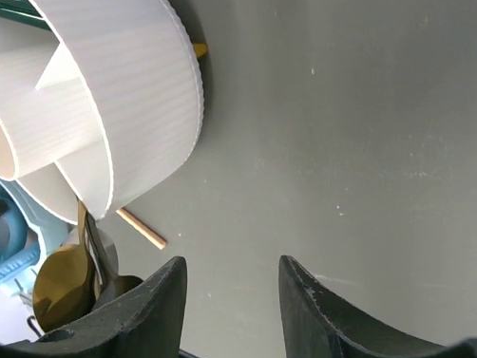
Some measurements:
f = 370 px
For the fingers to line up with the round white divided holder seen at (125,47), the hand should shift 51 mm left.
In the gripper's forward direction, the gap from the tips to the round white divided holder seen at (125,47) measures 95 mm.
